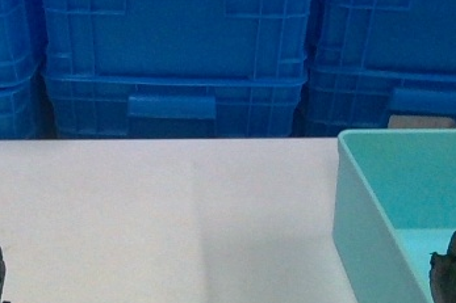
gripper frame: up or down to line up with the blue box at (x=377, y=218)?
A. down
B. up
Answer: A.
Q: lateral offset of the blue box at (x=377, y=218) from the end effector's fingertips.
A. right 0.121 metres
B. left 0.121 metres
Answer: A.
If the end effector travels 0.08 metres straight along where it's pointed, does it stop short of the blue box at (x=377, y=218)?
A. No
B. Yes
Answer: B.
